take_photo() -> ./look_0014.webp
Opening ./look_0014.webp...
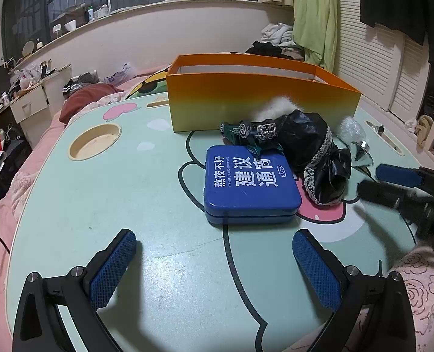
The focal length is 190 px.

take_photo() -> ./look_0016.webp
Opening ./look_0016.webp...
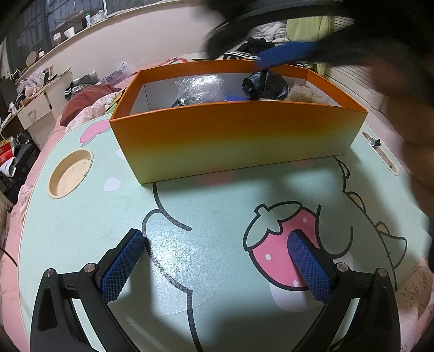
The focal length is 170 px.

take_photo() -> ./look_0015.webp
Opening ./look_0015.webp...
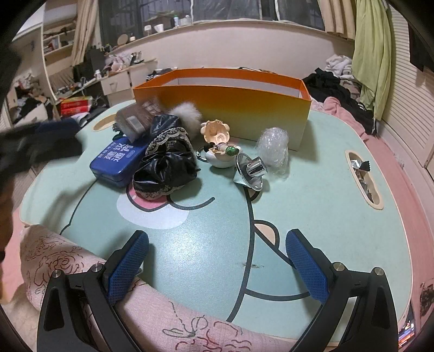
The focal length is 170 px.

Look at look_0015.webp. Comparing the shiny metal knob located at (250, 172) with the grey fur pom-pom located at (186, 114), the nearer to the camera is the shiny metal knob.
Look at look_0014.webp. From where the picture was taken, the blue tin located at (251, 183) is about 12.4 cm away.
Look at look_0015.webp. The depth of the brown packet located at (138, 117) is 16.3 cm.
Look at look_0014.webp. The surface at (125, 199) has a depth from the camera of 14.1 cm.
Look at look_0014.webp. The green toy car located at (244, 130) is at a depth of 15.2 cm.
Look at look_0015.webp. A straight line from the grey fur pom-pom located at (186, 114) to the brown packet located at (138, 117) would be 5.5 cm long.
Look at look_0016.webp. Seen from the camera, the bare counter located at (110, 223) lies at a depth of 12.0 cm.
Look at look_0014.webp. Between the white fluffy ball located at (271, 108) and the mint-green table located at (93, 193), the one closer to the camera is the mint-green table.
